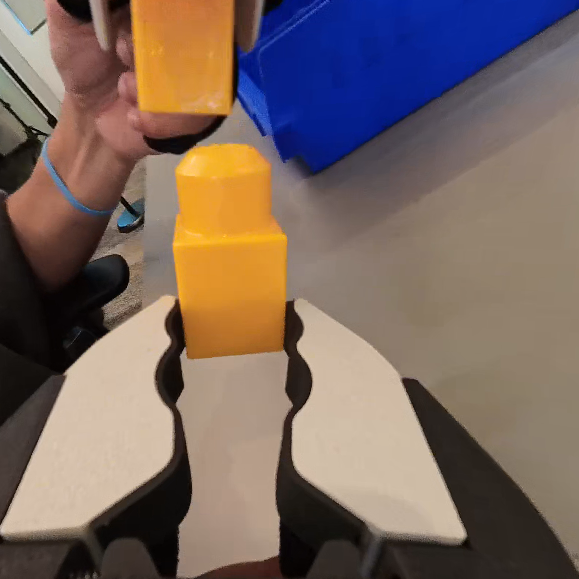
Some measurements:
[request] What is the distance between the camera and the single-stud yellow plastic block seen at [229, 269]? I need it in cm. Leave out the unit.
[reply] 11.3
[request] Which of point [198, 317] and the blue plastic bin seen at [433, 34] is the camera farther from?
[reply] blue plastic bin seen at [433, 34]
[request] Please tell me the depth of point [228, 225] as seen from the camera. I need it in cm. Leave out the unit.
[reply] 11.0
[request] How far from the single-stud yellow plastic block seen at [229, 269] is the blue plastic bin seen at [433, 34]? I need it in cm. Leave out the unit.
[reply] 27.1
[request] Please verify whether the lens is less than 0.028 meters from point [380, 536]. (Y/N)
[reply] N
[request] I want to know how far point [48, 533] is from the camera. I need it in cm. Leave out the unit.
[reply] 5.3
